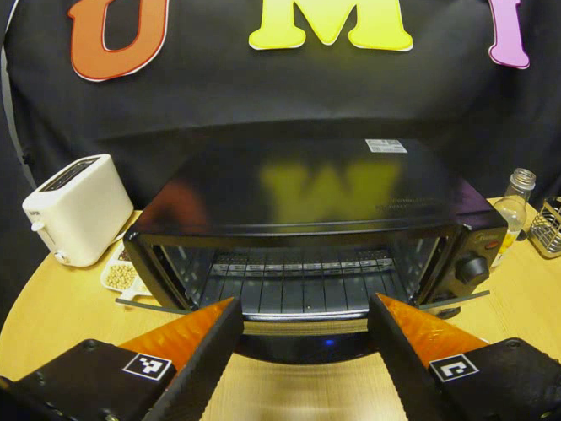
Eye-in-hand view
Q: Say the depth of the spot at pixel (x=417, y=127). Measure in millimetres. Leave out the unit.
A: 485
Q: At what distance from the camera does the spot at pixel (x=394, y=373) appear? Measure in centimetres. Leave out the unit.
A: 9.0
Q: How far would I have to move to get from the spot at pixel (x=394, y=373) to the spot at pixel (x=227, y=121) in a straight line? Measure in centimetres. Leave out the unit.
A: 51.4
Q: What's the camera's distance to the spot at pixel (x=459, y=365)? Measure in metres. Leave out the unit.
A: 0.060
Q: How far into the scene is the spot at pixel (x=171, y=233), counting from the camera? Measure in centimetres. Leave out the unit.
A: 18.5
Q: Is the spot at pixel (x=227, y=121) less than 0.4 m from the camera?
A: no
